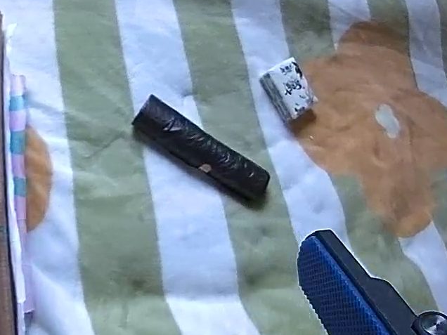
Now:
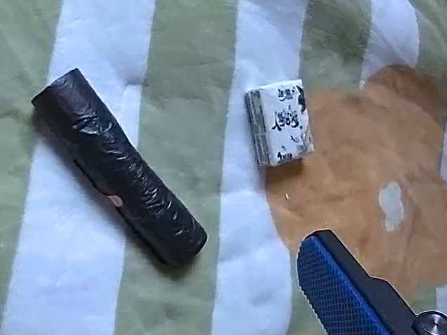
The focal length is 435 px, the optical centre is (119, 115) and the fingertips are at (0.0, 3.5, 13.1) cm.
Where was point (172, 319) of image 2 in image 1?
[267, 236]
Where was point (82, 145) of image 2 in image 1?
[173, 139]
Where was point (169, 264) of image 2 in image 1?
[252, 199]
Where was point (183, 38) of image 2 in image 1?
[208, 56]
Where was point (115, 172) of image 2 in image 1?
[199, 149]
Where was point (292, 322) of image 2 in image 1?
[346, 217]
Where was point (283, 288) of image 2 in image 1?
[331, 197]
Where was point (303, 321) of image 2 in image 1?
[354, 213]
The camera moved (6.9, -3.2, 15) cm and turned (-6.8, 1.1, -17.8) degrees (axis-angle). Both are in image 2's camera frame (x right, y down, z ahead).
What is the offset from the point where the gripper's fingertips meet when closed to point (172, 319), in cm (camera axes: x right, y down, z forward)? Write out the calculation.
Same point in image 1: (267, 236)
Lens distortion: large, but it mostly cancels out here
Corrected for the turn = (267, 236) rotated by (6.8, -1.1, 17.8) degrees = (219, 219)
Parallax in y = 219 - 319 = -100 px
Pixels from centre = 219 - 115 = 104 px
Depth = (focal length * move down - pixels from centre * move ahead) / parallax = (435 * (-3.2) - 104 * 15) / (-100) = (-1392 - 1560) / (-100) = -2952 / (-100) = 29.5 cm
Right of the camera ~ 3.9 cm
Down from the camera ~ 15.2 cm
Offset = (right, down, depth) - fingertips = (3.9, 15.2, 29.5) - (0.0, 3.5, 13.1) = (3.9, 11.7, 16.4) cm
Is that point where the fingertips would close? no
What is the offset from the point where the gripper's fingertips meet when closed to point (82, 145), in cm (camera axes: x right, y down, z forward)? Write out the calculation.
Same point in image 1: (173, 139)
Lens distortion: small
Corrected for the turn = (173, 139) rotated by (6.8, -1.1, 17.8) degrees = (163, 102)
Parallax in x = 163 - 82 = 81 px
Pixels from centre = 163 - 119 = 44 px
Depth = (focal length * move right - pixels from centre * move ahead) / parallax = (435 * 6.9 - 44 * 15) / 81 = (3001.5 - 660) / 81 = 2341.5 / 81 = 28.9 cm
Right of the camera = (x - centre x) * depth / focal length = (82 - 119) * 28.9 / 435 = -2.5 cm
Down from the camera = (y - centre y) * depth / focal length = (145 - 115) * 28.9 / 435 = 2.0 cm
Offset = (right, down, depth) - fingertips = (-2.5, 2.0, 28.9) - (0.0, 3.5, 13.1) = (-2.5, -1.5, 15.8) cm
Is that point where the fingertips would close? no
